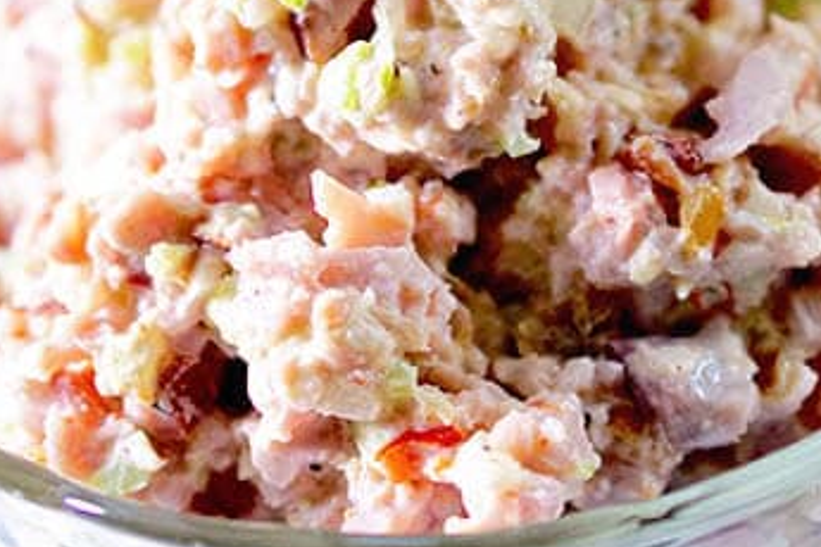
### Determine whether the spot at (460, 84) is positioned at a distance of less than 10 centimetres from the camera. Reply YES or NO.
NO

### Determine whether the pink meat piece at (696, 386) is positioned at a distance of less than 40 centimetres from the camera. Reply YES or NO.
YES

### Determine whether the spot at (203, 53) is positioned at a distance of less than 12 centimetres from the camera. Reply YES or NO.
NO

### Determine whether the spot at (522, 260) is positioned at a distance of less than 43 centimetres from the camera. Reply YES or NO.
YES

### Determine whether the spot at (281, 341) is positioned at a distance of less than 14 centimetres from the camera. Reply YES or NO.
NO

